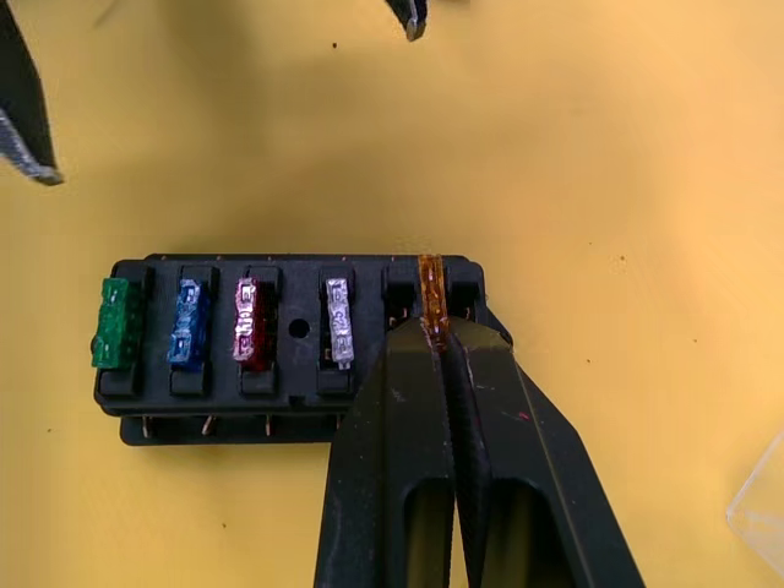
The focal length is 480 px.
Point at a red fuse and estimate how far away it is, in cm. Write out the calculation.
Pixel: (251, 346)
Edge pixels: (252, 278), (252, 370)
Size in the image = 370 - 278 = 92 px
Real size ≈ 2.0 cm
Depth = focal length * real size / size in the image = 480 * 2.0 / 92 = 10.4 cm
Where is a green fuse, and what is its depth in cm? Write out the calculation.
Pixel: (115, 343)
Edge pixels: (111, 368), (127, 280)
Size in the image = sqrt((127 - 111)^2 + (368 - 280)^2) = 89 px
Real size ≈ 1.9 cm
Depth = focal length * real size / size in the image = 480 * 1.9 / 89 = 10.2 cm
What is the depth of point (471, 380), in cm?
7.0
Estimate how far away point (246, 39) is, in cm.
15.6
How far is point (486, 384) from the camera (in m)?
0.069
